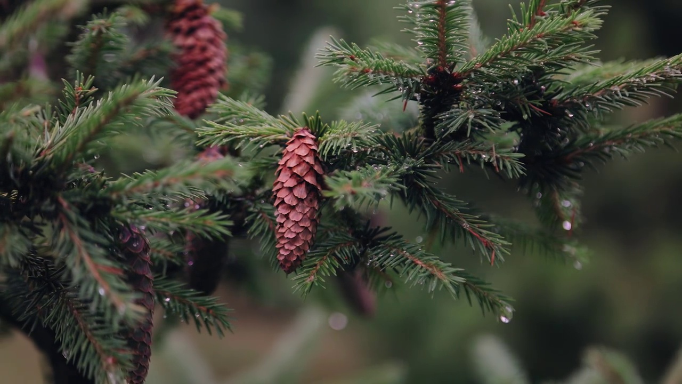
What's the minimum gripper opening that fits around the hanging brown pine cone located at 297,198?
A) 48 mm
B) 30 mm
B
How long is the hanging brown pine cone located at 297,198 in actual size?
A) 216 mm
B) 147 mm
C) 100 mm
C
